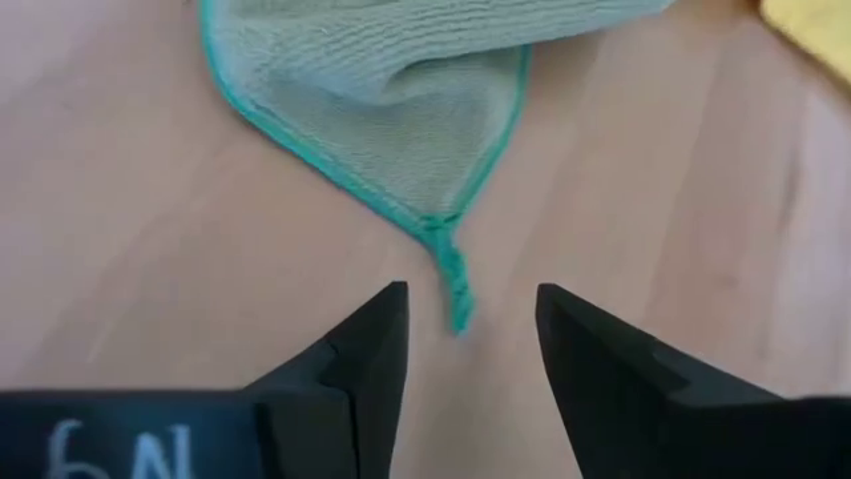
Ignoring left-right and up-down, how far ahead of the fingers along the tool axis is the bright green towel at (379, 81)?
3.9 cm.

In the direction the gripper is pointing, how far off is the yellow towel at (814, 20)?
14.4 cm.

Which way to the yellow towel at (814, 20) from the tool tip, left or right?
Right.

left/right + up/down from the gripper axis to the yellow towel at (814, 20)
18.2 cm to the right, 8.2 cm up.

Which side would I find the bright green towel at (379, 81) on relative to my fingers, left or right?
Left.

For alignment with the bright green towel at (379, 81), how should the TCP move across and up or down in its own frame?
2.5 cm to the left, 5.4 cm up.

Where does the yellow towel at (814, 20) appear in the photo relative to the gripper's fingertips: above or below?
Above.

